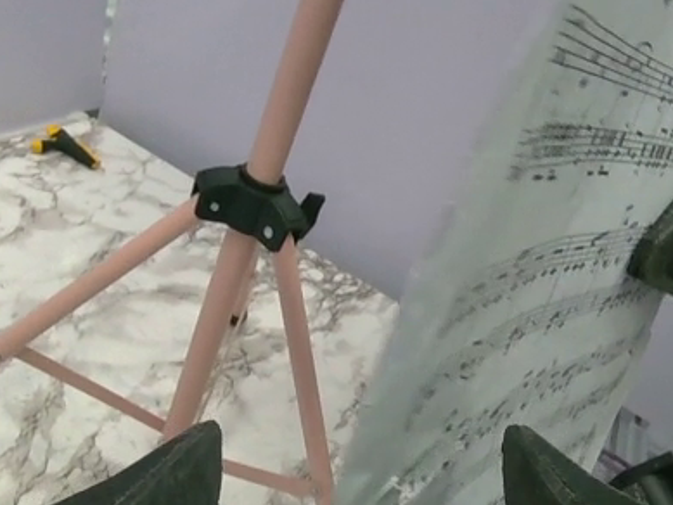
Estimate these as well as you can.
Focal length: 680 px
which way to nudge the arm for the paper at 526,324, left or right
Answer in a sentence. I'm going with right.
What forward advance puts the fingertips level with the paper at 526,324, in cm? Tell me briefly. Estimated 2.4 cm.
